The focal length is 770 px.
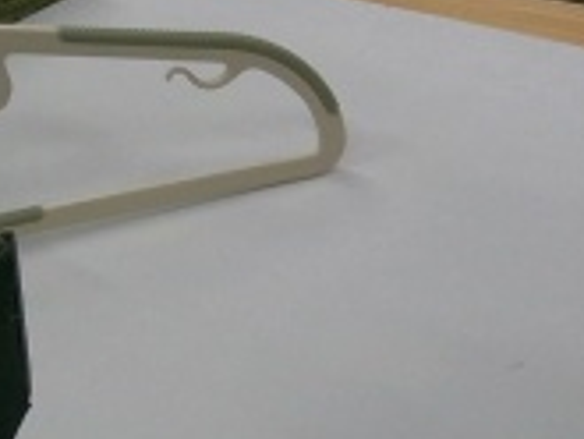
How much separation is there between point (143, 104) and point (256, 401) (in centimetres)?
21.5

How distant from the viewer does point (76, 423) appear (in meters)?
0.25

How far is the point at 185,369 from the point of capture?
265 millimetres

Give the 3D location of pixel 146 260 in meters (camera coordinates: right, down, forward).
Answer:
(-0.059, 0.017, 0.313)

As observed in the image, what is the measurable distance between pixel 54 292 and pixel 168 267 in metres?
0.05

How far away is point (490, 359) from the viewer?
10.08 inches

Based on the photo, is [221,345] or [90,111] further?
[90,111]

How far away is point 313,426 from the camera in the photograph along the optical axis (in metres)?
0.24

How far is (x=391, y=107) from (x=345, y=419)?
0.621 feet

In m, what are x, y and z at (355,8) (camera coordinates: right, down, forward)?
(0.040, -0.132, 0.481)

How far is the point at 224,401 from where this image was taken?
25.4cm

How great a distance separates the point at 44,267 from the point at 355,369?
140 millimetres

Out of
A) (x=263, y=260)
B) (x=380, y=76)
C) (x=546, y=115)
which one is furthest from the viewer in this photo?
(x=380, y=76)

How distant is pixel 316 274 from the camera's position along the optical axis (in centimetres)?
29.7

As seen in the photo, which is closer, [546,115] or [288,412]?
[288,412]

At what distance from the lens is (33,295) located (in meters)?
0.30

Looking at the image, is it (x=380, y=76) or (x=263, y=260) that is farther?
(x=380, y=76)

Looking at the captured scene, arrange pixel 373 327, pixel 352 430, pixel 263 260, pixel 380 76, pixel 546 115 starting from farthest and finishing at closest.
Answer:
pixel 380 76, pixel 546 115, pixel 263 260, pixel 373 327, pixel 352 430

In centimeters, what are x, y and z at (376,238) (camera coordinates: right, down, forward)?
(3.4, 0.8, 31.0)

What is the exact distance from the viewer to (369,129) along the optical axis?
373 mm

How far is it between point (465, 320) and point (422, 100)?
150 mm

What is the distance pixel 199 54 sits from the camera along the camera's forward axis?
0.32 metres

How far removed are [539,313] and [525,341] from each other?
0.01m
